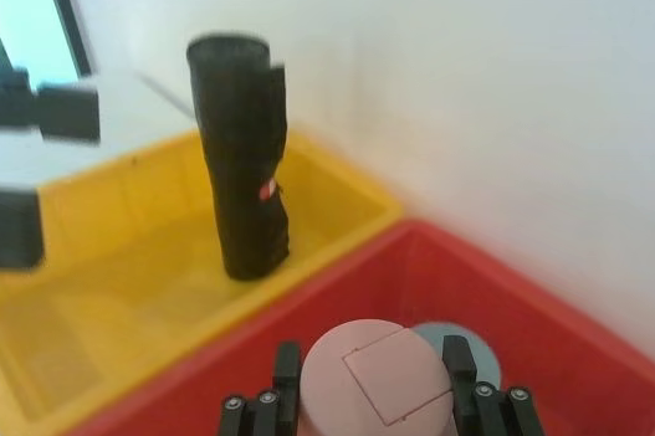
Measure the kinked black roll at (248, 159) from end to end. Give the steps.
Actual size ≈ 15.0 cm
Edge pixels: (231, 34), (265, 273)
Size in the image = sqrt((265 - 231)^2 + (273 - 34)^2) = 241 px
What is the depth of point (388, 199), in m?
0.311
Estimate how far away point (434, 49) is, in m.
0.282
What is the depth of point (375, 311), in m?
0.304
